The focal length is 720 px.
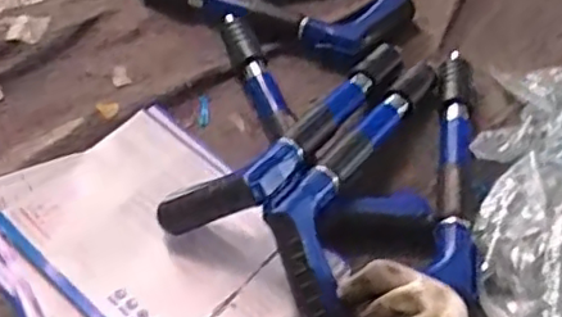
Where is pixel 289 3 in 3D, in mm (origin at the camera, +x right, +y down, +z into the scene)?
(10, -185, 858)

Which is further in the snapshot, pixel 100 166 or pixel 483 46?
pixel 483 46

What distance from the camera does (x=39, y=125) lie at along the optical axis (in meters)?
0.75

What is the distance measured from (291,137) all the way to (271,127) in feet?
0.26

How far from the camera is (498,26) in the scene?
85.2cm

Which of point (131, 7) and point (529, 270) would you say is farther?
point (131, 7)

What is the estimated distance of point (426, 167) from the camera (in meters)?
0.72

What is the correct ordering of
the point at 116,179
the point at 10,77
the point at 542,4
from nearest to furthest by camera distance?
the point at 116,179
the point at 10,77
the point at 542,4

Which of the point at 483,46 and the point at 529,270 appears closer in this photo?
the point at 529,270

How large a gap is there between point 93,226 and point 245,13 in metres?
0.30

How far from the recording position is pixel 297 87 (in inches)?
30.14

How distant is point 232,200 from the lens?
62.8 centimetres

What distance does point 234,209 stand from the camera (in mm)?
627

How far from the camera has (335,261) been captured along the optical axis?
0.65 m

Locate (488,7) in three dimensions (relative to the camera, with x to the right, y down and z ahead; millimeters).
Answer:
(245, -180, 869)

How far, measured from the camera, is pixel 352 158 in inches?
26.22

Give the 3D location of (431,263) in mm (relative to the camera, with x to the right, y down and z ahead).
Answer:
(131, 91, 634)

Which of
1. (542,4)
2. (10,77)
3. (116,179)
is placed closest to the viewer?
(116,179)

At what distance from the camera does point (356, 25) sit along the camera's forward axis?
2.628 feet

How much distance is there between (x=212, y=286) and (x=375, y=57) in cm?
31.2

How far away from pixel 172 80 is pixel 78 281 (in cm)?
25.3

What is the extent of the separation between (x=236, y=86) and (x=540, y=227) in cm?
33.3

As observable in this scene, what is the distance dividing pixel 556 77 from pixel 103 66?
49.2cm
